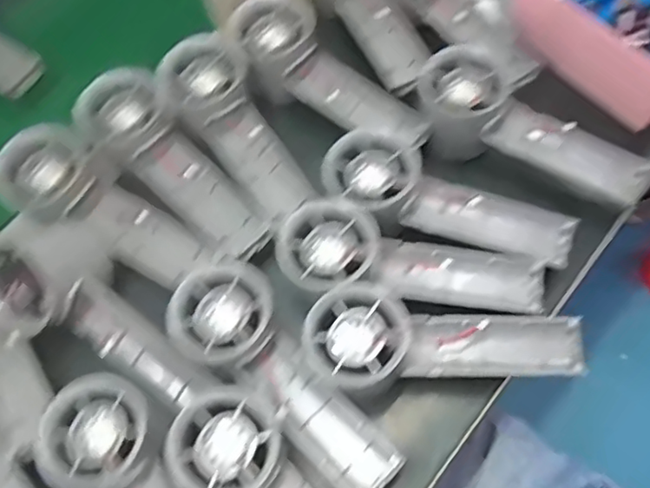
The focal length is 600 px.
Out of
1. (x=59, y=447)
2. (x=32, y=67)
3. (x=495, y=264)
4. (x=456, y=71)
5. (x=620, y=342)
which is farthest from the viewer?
(x=620, y=342)

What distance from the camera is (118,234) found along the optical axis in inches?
15.68

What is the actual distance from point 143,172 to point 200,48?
0.311ft

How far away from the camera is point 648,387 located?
3.548ft

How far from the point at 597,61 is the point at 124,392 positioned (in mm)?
379

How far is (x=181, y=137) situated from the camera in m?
0.422

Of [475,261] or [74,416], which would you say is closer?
[74,416]

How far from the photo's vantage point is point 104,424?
0.328 metres

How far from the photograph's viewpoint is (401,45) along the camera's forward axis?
458mm

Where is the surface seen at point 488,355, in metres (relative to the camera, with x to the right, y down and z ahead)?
(0.098, 0.067, 0.355)

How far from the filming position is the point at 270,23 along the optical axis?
44.3 cm

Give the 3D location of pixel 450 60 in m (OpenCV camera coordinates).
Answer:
(0.085, -0.123, 0.411)

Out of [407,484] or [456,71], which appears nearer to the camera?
[407,484]

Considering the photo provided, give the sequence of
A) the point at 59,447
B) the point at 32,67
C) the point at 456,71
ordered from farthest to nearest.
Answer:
the point at 32,67, the point at 456,71, the point at 59,447

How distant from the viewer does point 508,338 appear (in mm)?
354

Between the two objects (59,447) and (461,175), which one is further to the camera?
(461,175)

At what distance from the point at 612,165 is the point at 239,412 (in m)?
0.283

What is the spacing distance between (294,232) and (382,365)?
98 mm

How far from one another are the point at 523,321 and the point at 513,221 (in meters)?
0.067

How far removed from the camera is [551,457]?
50.8 centimetres

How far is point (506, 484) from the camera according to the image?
48.8cm

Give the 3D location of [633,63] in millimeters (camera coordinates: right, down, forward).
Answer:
(206, -119, 402)

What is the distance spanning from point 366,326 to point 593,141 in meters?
0.197
